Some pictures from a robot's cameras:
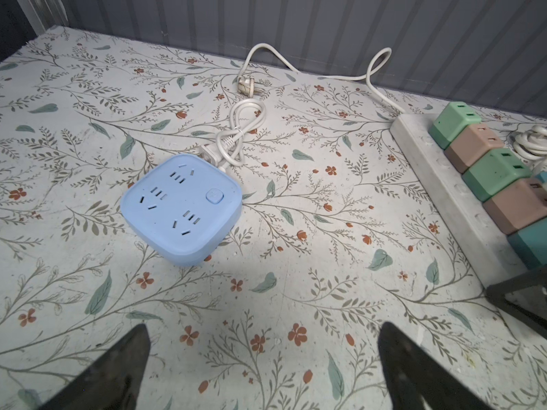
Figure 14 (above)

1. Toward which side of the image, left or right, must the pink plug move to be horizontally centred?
Left.
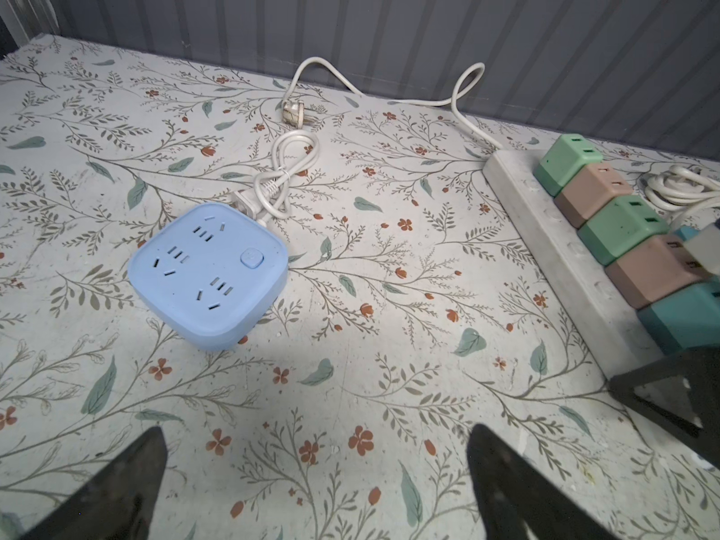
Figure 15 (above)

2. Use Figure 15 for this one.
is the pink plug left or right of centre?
Right.
